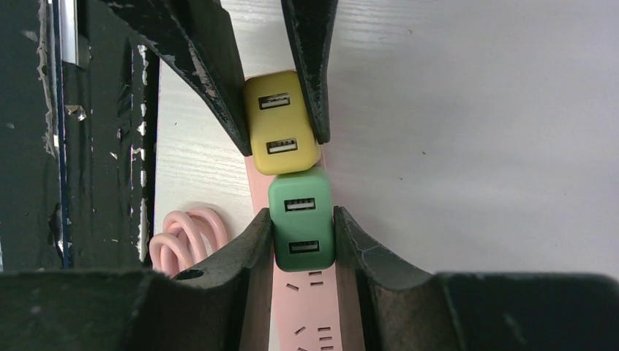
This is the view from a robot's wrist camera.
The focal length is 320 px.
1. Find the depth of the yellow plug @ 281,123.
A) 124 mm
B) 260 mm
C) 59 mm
A)
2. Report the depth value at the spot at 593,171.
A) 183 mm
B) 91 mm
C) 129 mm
A)
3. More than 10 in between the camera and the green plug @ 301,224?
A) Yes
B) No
B)
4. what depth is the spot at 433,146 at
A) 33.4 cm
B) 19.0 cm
B)
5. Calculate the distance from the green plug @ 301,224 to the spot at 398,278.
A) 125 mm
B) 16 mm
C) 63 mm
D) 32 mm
C)
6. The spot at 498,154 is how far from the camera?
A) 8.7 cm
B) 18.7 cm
B)
